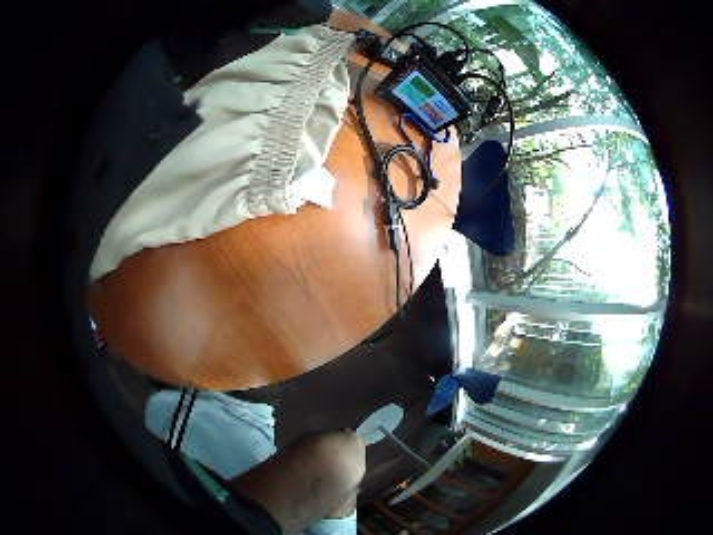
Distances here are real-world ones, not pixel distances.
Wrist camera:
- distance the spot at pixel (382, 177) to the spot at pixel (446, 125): 18cm
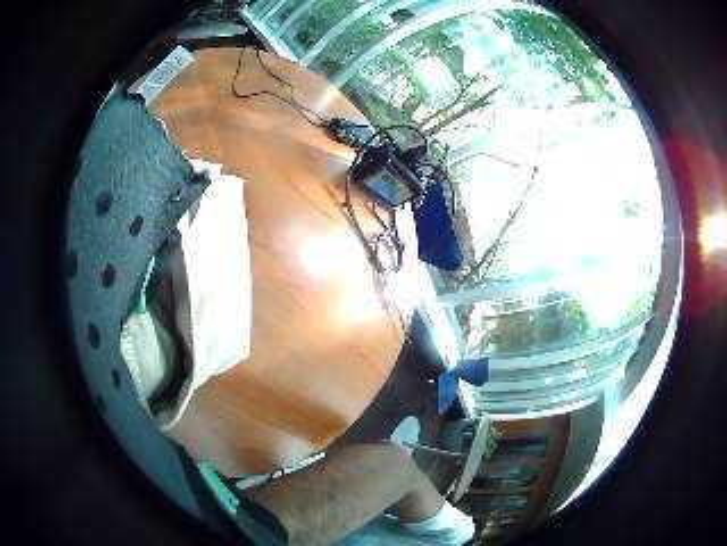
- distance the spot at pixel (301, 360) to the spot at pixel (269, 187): 23cm
